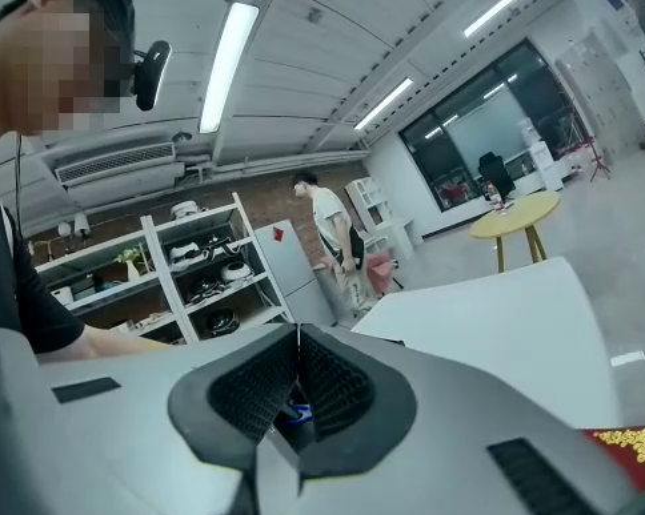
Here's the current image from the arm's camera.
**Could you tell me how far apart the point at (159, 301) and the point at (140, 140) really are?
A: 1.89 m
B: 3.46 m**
A

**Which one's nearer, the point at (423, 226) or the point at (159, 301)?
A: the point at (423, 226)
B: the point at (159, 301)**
B

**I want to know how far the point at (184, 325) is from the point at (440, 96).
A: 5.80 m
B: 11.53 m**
A

